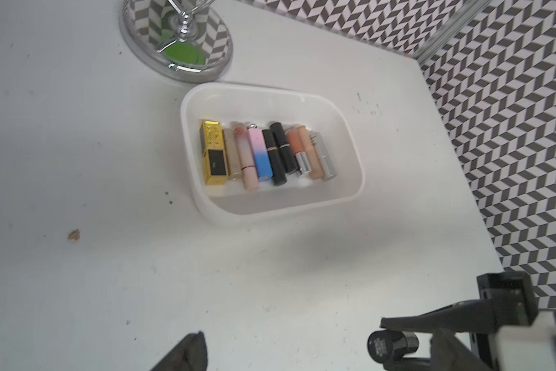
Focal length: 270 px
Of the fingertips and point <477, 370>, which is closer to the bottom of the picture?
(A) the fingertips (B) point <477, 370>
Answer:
B
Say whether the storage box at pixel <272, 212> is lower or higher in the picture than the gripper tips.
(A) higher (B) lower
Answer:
A
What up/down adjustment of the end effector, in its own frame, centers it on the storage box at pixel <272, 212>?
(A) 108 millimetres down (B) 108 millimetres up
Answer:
A
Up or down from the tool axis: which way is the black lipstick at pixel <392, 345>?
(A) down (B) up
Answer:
A
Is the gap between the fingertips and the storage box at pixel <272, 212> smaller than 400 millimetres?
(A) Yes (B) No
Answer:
A
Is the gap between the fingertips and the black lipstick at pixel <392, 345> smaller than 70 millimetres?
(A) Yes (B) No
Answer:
B
